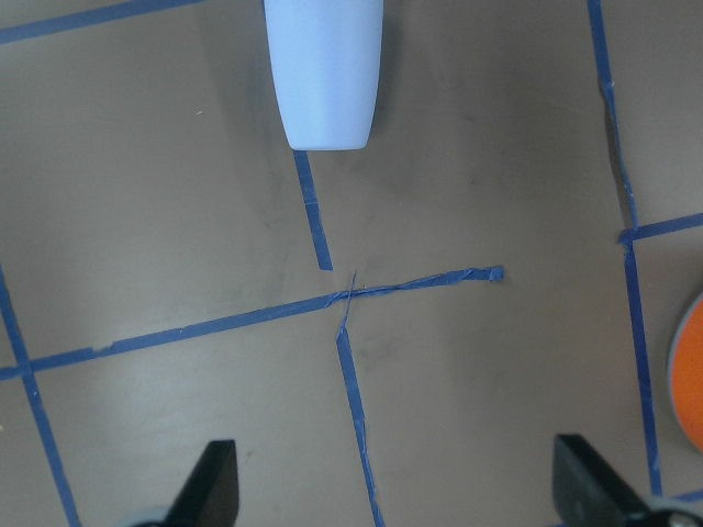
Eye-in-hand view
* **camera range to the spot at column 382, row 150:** 15.3 inches
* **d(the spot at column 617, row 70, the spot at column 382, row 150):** 7.5 inches
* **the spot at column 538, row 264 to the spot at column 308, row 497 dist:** 10.7 inches
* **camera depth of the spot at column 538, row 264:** 16.0 inches
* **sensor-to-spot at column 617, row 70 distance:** 15.3 inches
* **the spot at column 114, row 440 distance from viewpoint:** 16.1 inches
